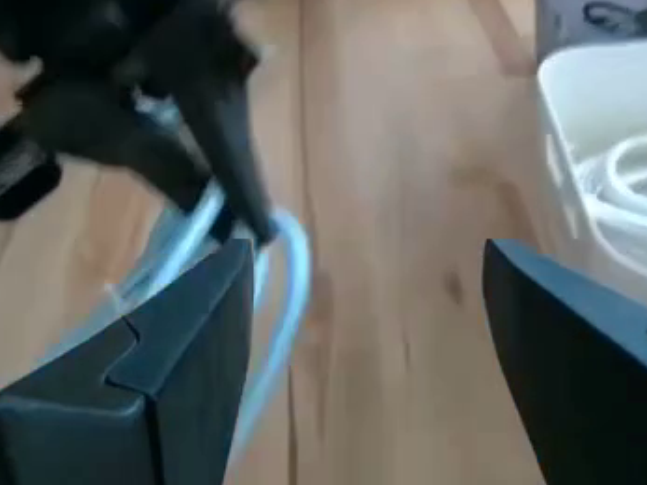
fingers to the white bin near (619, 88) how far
24.1cm.
